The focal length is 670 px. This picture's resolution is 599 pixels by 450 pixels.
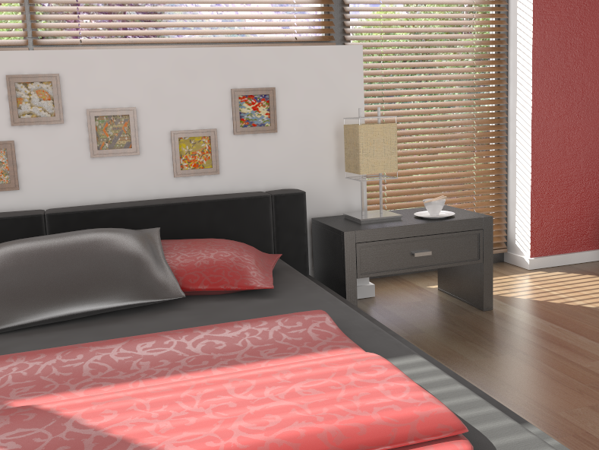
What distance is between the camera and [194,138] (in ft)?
9.59

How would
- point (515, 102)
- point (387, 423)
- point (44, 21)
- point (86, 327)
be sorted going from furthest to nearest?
point (515, 102)
point (44, 21)
point (86, 327)
point (387, 423)

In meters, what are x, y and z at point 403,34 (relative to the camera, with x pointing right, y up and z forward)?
(0.55, 1.00, 3.52)

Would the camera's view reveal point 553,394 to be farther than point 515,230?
No

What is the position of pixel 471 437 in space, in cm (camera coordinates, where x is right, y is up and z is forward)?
(32, -39, 125)

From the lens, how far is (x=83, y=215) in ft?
8.68

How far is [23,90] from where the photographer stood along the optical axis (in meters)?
2.68

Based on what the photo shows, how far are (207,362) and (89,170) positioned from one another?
1.48 m

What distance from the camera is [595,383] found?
2202 millimetres

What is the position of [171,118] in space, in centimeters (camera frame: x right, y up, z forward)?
(-55, 46, 288)

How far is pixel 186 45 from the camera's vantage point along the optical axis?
10.2 ft

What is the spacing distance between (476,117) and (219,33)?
1462mm

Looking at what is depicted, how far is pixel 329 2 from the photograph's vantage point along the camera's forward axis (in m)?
3.30

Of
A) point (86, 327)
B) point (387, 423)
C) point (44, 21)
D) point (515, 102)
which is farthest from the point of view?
point (515, 102)

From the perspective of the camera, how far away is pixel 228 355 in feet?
5.40

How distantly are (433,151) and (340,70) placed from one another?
2.64 feet

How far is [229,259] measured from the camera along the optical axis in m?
2.33

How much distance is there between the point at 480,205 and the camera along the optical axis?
3748 mm

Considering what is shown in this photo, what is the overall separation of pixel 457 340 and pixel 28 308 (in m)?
1.58

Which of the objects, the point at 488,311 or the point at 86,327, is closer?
the point at 86,327

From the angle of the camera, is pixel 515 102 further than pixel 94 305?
Yes

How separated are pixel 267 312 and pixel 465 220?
47.0 inches

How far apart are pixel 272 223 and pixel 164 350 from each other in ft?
4.20
